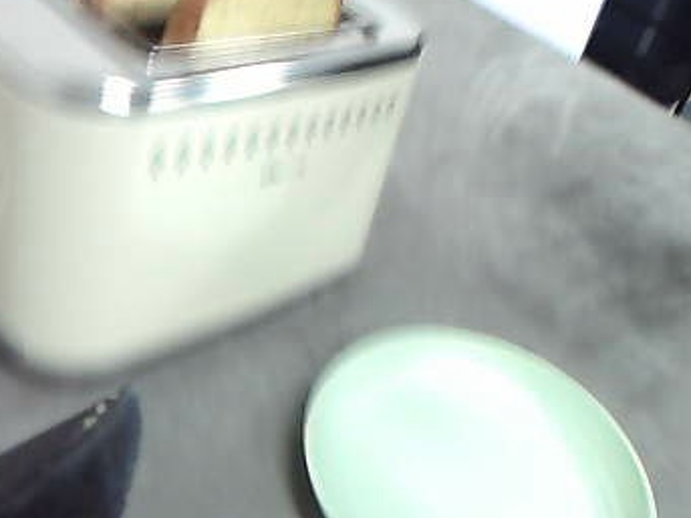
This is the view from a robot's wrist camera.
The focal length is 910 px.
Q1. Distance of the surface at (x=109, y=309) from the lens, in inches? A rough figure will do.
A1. 19 inches, roughly.

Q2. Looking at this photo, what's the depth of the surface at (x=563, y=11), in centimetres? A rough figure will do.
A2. Roughly 171 centimetres from the viewpoint.

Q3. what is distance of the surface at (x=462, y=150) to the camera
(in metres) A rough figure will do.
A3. Somewhere near 0.83 metres.

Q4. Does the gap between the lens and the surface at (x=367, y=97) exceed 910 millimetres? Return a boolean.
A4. False

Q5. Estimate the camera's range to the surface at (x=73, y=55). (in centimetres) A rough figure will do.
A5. Depth: 43 centimetres.

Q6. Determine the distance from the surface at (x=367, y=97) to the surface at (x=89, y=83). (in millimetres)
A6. Straight line: 158 millimetres.

